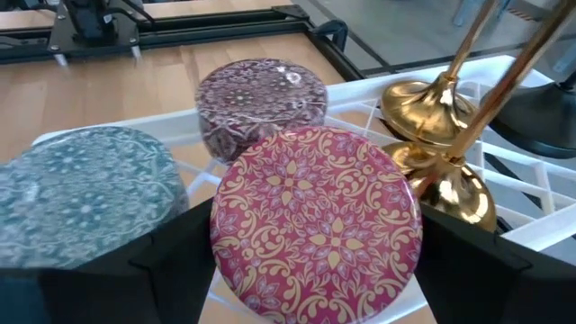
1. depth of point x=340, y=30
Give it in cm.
54 cm
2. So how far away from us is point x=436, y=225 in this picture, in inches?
3 in
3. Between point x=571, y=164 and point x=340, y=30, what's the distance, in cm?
45 cm
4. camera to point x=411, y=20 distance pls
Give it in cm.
282 cm
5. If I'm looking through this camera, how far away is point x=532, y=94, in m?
0.19 m
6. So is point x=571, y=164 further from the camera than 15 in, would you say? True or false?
false
